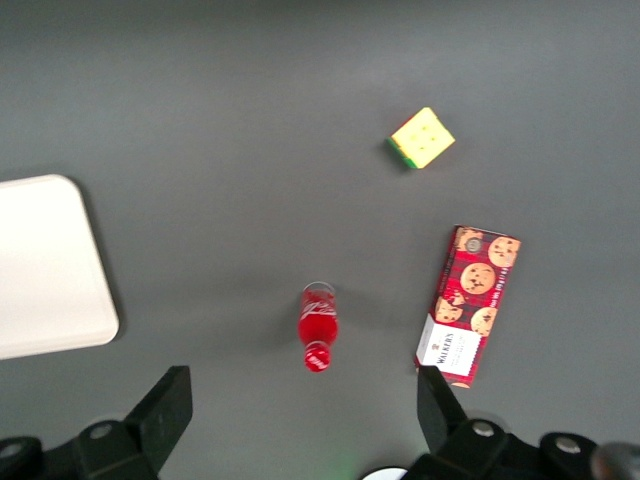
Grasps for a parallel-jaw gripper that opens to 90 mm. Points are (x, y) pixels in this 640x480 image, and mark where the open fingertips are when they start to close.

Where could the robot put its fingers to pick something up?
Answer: [[296, 341], [338, 342]]

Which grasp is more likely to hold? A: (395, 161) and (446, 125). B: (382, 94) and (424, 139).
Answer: A

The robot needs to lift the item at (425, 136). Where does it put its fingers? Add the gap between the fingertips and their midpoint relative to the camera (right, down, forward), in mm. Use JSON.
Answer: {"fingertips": [[400, 113], [435, 163]], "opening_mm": 84, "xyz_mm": [126, -137, 521]}

